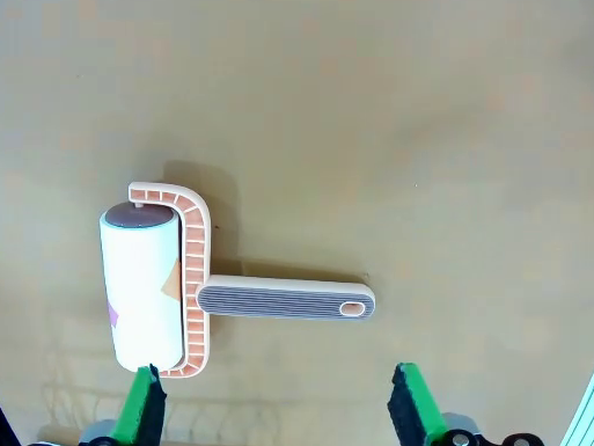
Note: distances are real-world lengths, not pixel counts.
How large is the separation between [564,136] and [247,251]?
0.227 metres

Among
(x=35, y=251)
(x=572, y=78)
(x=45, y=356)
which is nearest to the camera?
(x=572, y=78)

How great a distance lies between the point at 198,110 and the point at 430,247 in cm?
17.1

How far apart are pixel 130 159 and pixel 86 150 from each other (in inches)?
1.33

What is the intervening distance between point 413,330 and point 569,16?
0.247m

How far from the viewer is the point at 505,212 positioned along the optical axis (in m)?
0.255

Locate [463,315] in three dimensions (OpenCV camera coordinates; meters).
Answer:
(0.122, 0.067, 0.284)

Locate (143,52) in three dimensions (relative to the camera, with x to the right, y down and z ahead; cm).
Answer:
(-9.3, -10.5, 22.9)

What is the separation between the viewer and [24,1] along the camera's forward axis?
0.214 m

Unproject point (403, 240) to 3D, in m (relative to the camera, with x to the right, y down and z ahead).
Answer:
(0.069, 0.011, 0.265)

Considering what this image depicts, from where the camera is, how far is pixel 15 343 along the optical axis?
31.5 cm

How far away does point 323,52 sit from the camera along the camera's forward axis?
22.7 cm

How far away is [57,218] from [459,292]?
0.293 meters

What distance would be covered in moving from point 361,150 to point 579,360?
273mm

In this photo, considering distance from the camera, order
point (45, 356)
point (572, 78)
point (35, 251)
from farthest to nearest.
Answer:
point (45, 356)
point (35, 251)
point (572, 78)

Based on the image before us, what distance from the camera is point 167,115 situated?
0.242 metres

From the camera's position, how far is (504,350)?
0.294 meters

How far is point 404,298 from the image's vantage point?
28.1 cm

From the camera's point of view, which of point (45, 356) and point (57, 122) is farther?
point (45, 356)

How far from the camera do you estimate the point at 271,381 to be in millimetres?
312

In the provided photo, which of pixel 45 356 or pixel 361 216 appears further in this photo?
pixel 45 356

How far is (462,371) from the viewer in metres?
0.303

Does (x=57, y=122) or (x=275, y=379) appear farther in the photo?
(x=275, y=379)
